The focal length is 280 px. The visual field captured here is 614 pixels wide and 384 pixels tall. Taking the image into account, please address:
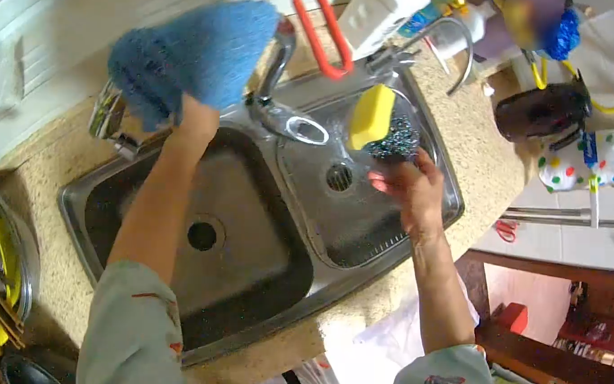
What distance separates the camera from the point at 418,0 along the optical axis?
310 mm

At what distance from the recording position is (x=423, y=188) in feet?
1.156

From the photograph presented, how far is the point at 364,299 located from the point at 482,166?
0.422 m

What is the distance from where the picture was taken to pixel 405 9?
321 millimetres

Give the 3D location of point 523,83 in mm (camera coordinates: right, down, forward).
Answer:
(676, -306, 606)

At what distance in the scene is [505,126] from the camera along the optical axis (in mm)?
611

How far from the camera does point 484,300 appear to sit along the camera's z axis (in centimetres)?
153.1

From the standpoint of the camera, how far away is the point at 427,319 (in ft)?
1.141

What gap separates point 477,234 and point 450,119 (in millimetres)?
280

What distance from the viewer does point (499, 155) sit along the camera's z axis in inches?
23.74

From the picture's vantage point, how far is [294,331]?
1.599 feet

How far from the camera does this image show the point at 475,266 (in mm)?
1505

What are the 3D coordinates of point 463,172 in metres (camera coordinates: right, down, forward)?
(0.363, -0.037, 0.566)

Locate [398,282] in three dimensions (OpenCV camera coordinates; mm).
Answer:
(185, 182, 517)
